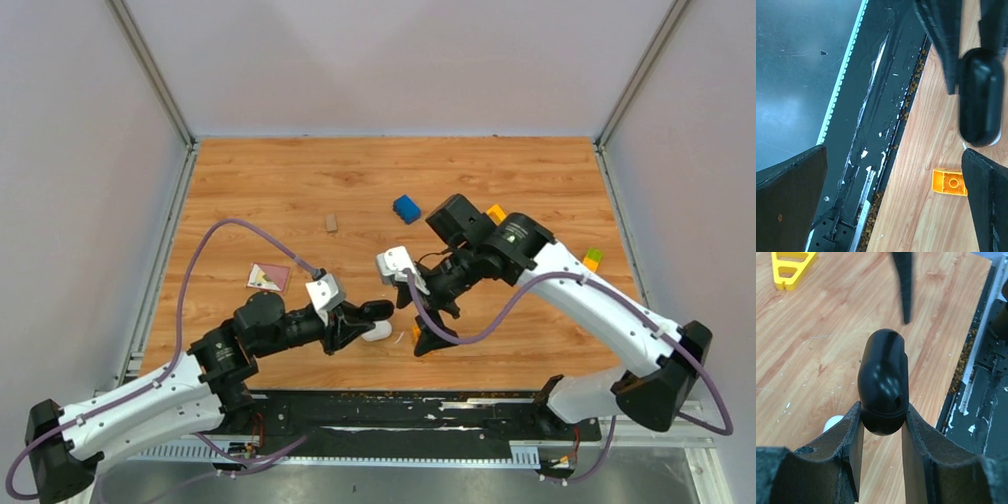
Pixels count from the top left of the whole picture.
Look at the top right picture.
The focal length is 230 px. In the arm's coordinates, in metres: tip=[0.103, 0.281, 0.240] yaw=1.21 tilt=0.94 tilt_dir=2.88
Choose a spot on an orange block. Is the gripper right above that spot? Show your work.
Orange block: pixel (949, 182)
Going straight down, the gripper lands at: (919, 143)
Gap right in the image: about 0.046 m
Gap up in the image: about -0.056 m
Image right, in the arm's axes = (cos(yaw), sin(yaw)) = (cos(1.21), sin(1.21)) = (0.353, 0.936)
Image up, in the arm's axes = (-sin(yaw), cos(yaw)) = (-0.936, 0.353)
Move = gap right * image right + gap up * image up = 0.046 * (0.353, 0.936) + (-0.056) * (-0.936, 0.353) = (0.069, 0.023) m
Goal = tip + move = (0.103, 0.281) + (0.069, 0.023) = (0.172, 0.304) m
Distance to move = sqrt(0.069^2 + 0.023^2) = 0.073 m
Lined up (within 0.02 m)? 0.073 >= 0.02, so no
